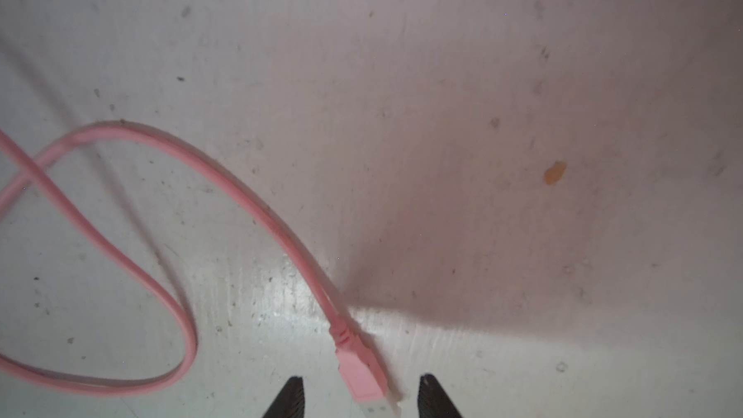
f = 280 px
Tell the distance of the fingers tips to the pink plug at column 357, row 375.

28 millimetres, roughly.

